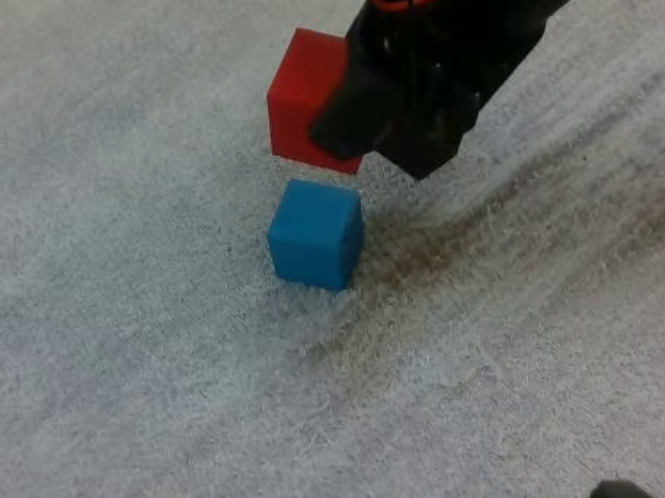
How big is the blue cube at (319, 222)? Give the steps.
Physical size: about 5.4 cm
Opposite edges: (306, 282), (327, 186)
Size in pixels = sqrt((327 - 306)^2 + (282 - 186)^2) = 98 px
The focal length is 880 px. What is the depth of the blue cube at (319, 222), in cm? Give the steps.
Distance = focal length * physical size / size in pixels = 880 * 5.4 / 98 = 48.5 cm
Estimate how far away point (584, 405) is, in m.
0.43
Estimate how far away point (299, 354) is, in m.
0.46
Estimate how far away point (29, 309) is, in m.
0.48
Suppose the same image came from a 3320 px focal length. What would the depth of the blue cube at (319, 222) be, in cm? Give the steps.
Distance = focal length * physical size / size in pixels = 3320 * 5.4 / 98 = 182.9 cm
